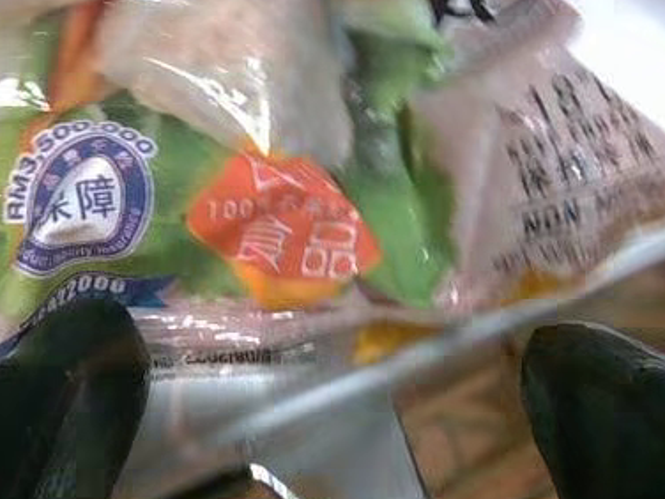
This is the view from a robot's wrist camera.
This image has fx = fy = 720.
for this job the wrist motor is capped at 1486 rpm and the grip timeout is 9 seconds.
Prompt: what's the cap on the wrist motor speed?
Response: the wrist motor is capped at 1486 rpm.

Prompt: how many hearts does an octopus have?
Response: an octopus has three hearts.

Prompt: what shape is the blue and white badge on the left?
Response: round

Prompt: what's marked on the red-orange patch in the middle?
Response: it has pale lettering on it, including big chinese characters.

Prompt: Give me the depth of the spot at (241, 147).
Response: 11 centimeters

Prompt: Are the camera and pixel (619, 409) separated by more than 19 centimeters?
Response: no

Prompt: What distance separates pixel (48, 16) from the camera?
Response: 11 centimeters

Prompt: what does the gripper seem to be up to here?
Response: it looks like it's picking up or handling a plastic food package.

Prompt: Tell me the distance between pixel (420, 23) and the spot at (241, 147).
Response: 5 centimeters

